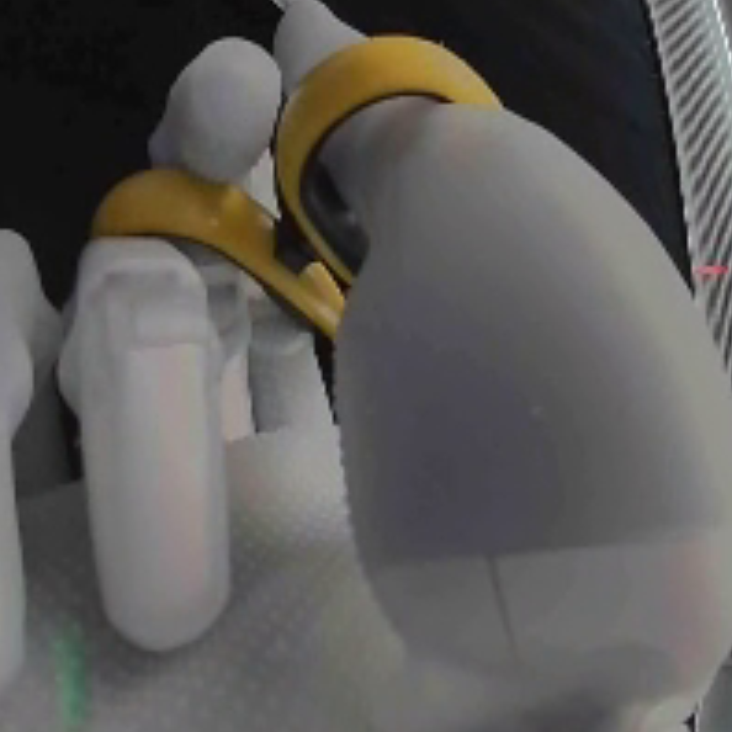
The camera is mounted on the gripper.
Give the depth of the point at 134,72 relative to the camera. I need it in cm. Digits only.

55.2

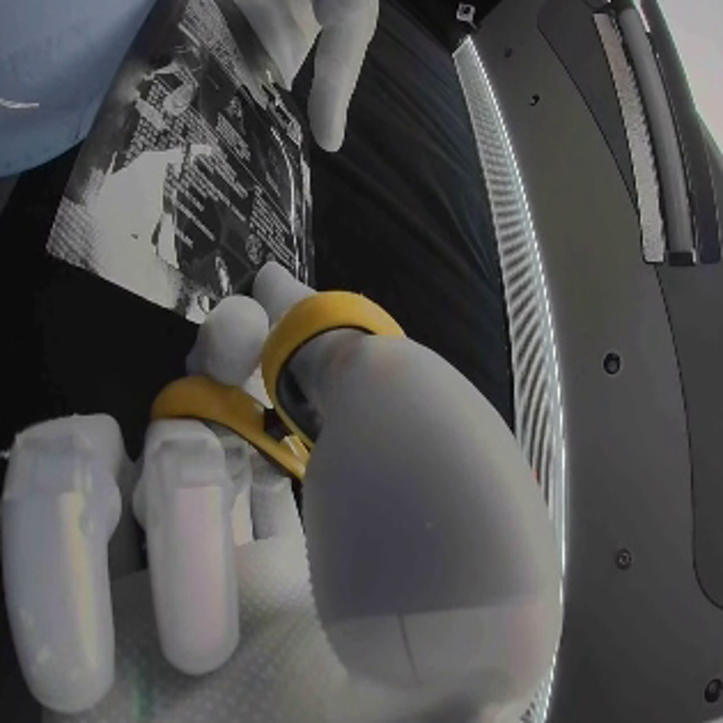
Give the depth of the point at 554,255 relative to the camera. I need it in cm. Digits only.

134.4

